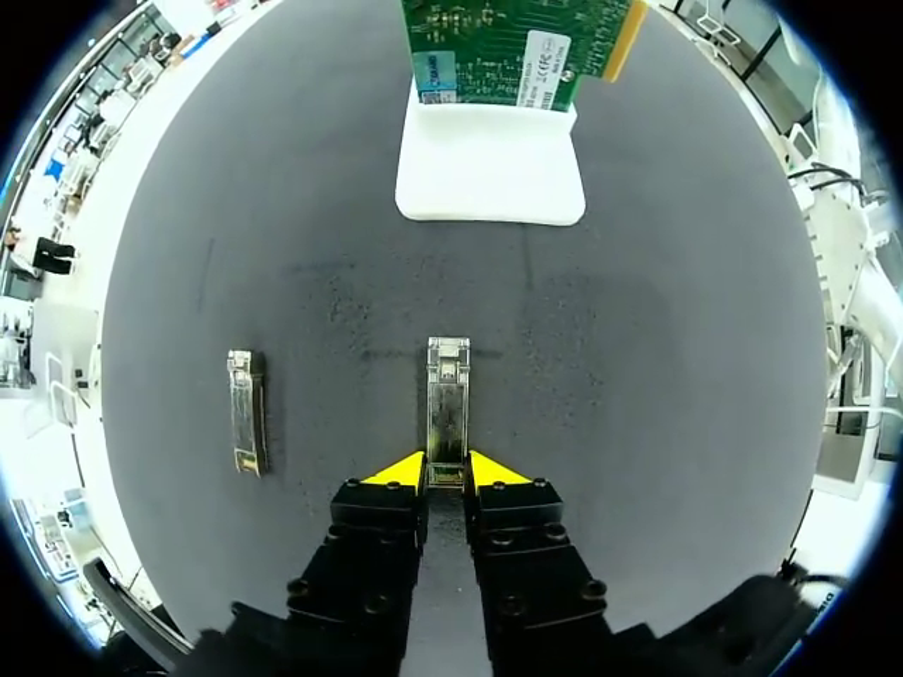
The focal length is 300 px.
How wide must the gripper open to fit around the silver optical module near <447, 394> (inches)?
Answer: 0.6 in
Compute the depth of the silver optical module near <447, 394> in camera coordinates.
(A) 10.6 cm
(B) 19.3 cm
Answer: A
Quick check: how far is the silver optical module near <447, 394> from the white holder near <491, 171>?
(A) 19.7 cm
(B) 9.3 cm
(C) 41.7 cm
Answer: B
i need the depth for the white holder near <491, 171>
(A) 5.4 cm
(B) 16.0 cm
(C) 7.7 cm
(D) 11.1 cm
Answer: D
